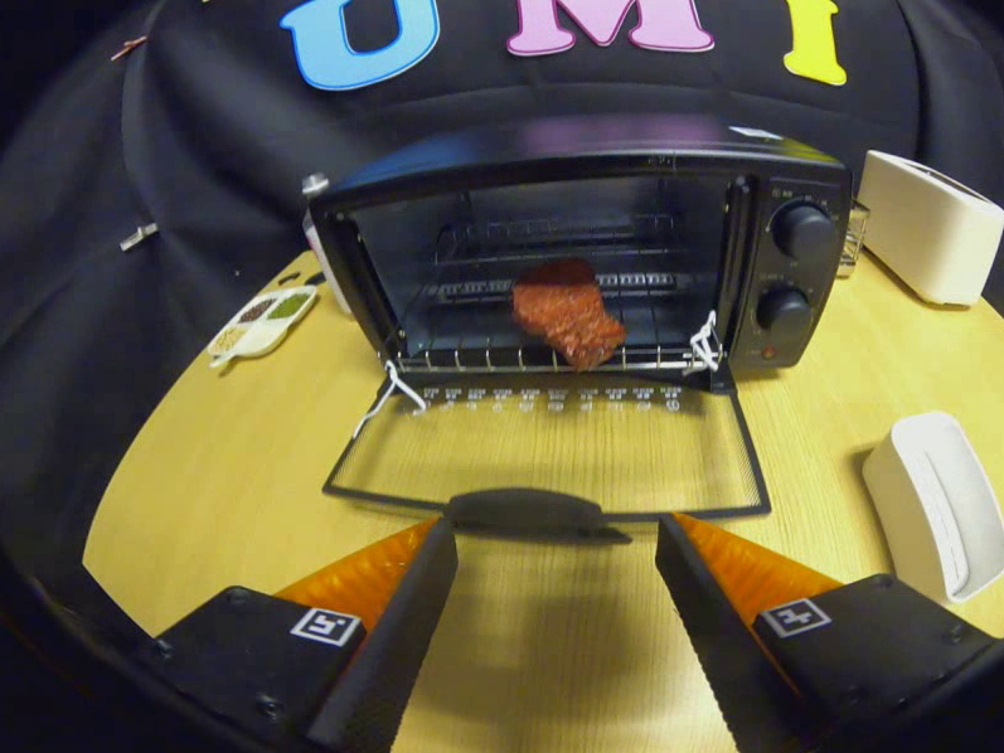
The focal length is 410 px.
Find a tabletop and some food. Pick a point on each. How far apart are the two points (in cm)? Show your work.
Tabletop: pixel (538, 645), depth ≈ 16.7 cm
Food: pixel (567, 314), depth ≈ 25.6 cm
Offset across the image ≈ 20.6 cm
Depth offset = 25.6 − 16.7 = 8.9 cm
Total distance = √(offset across the image² + depth offset²) = √(20.6² + 8.9²) = 22.4 cm
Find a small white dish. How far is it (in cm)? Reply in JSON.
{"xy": [263, 324], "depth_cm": 44.5}
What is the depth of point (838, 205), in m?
0.180
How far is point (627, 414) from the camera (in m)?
0.289
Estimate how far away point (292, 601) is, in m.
0.074
